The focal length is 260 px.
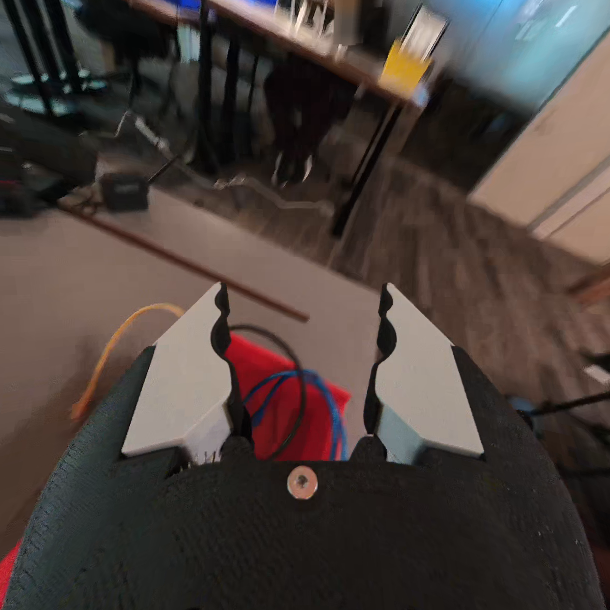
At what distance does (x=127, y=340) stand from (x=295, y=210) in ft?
5.810

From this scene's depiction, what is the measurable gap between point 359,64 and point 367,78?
0.175m

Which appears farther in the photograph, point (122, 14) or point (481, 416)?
point (122, 14)

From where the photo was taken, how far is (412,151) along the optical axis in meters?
3.262

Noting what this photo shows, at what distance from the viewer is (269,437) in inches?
13.93

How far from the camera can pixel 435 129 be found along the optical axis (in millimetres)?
3045

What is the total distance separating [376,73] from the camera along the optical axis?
1273mm

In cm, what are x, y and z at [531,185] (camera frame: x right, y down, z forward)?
(276.4, -146.7, 313.0)

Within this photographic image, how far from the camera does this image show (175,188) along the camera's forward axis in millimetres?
1665

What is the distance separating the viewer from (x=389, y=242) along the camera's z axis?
2.109m

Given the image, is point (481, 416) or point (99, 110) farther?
point (99, 110)

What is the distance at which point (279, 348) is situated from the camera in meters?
0.456

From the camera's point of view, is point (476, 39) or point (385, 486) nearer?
point (385, 486)

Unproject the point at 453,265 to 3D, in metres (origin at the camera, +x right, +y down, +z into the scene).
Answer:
(1.292, -0.344, 2.227)

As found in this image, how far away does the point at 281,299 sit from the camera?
524 mm

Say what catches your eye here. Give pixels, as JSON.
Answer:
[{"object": "red bin", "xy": [280, 396]}, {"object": "black cord", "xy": [297, 363]}, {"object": "yellow cord", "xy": [103, 357]}, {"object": "blue cord", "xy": [335, 413]}]

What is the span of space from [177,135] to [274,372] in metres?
2.345

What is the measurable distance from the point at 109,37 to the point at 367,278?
235.7 centimetres
